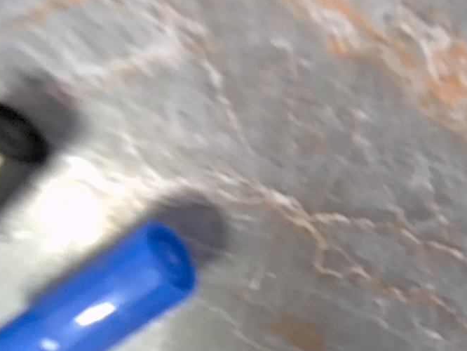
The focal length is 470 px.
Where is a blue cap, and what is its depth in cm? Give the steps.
Pixel: (136, 282)
Edge pixels: (65, 281), (110, 348)
Size in the image = sqrt((110 - 65)^2 + (348 - 281)^2) = 81 px
True size ≈ 1.2 cm
Distance from the camera = focal length * true size / size in the image = 470 * 1.2 / 81 = 7.0 cm
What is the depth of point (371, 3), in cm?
7.0
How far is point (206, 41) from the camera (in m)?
0.072
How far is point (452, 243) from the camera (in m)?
0.083
